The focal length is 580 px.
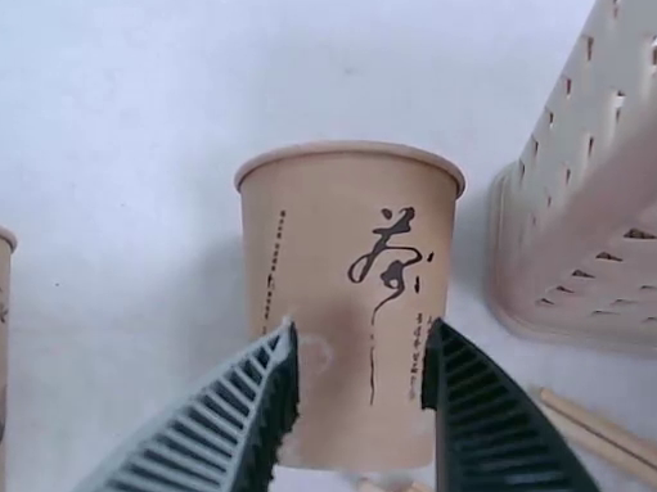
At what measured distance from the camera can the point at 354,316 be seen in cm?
14.2

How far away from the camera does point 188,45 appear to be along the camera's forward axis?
260 mm

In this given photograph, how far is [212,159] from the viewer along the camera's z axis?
9.47 inches

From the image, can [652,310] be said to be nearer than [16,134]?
Yes

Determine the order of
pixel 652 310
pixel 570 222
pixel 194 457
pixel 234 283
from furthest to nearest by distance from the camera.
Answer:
pixel 234 283, pixel 652 310, pixel 570 222, pixel 194 457

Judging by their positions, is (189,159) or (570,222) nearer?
(570,222)

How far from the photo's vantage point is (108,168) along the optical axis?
0.242 meters

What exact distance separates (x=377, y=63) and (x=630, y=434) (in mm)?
172

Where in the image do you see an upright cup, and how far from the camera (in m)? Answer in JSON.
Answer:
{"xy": [351, 258], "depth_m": 0.143}

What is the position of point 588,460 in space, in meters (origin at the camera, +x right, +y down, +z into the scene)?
(0.087, 0.072, 0.198)

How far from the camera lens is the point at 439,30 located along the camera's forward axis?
255 millimetres

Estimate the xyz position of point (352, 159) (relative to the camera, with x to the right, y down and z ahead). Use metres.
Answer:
(0.006, -0.022, 0.146)

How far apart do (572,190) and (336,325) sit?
62 mm

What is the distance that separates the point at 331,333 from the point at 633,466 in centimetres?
12.4

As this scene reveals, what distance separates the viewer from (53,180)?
242mm

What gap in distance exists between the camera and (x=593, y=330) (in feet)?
0.666

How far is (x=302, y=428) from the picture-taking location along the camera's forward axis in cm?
14.2

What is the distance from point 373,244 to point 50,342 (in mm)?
144
